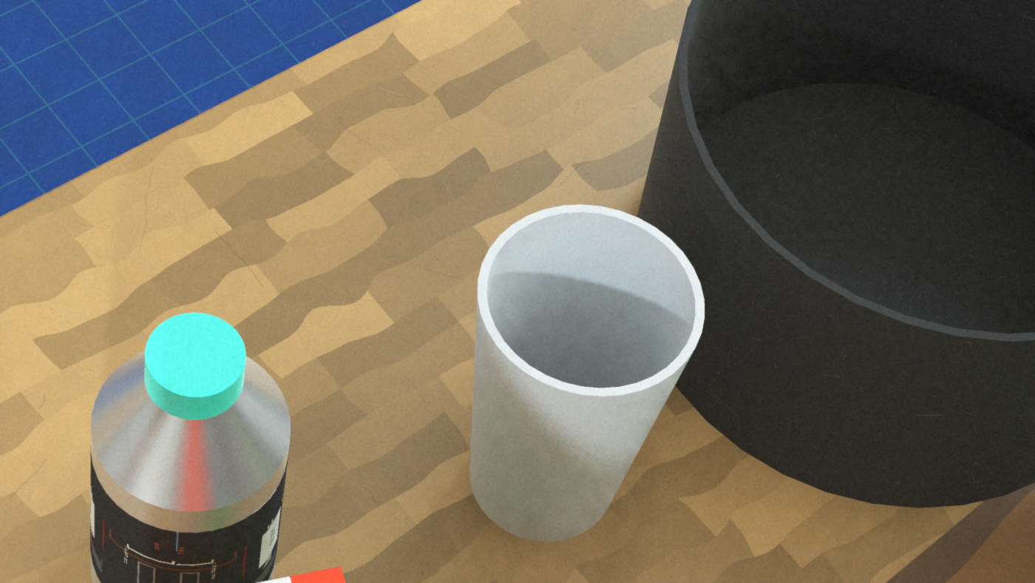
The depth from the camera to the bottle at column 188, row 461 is 0.81 m.
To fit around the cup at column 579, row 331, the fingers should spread 0.07 m.
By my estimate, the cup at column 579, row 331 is 0.92 m from the camera.
